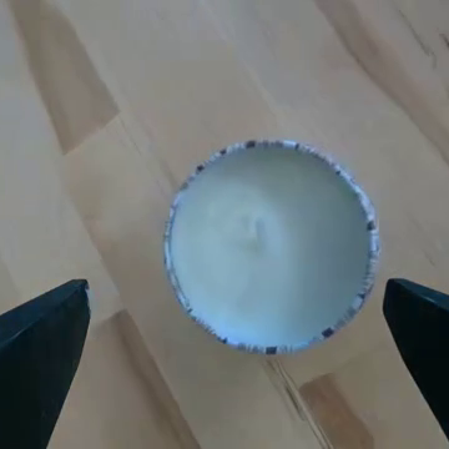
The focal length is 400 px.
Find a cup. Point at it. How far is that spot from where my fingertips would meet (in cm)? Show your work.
Where the fingertips would meet: pixel (246, 293), depth ≈ 10.9 cm
Cup: pixel (272, 237), depth ≈ 11.8 cm
Forward = object depth − fingertip depth = 11.8 − 10.9 = 0.9 cm
Right of the fingertips ≈ 0.9 cm
Down from the fingertips ≈ -1.5 cm
Straight-line distance = √(forward² + right² + down²) = √(0.9² + 0.9² + (-1.5)²) = 2.0 cm
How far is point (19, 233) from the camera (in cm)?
18.1
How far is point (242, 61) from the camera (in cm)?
15.4
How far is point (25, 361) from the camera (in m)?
0.074
